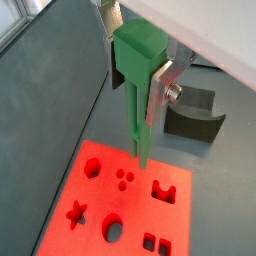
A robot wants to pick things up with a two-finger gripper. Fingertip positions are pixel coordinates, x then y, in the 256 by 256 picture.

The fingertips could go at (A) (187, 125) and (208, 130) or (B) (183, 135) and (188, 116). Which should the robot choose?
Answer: B

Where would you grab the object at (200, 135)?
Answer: [[205, 115], [226, 138]]

